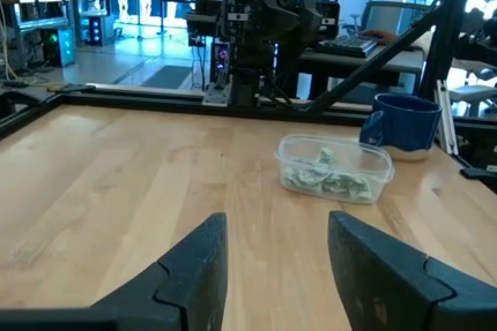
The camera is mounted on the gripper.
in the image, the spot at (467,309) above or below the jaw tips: below
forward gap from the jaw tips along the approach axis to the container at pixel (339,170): 0.336 m
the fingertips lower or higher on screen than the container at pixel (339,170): lower
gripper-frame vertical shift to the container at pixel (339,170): down: 0.117 m
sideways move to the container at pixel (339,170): right: 0.110 m
